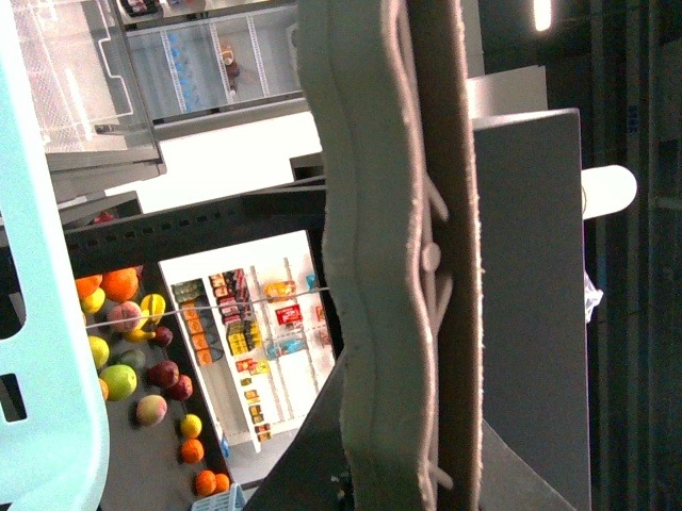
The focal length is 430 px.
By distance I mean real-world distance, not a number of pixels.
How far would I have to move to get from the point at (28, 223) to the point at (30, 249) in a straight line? about 1.2 cm
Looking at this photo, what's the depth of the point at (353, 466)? about 6.1 cm
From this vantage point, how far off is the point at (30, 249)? about 18.7 cm
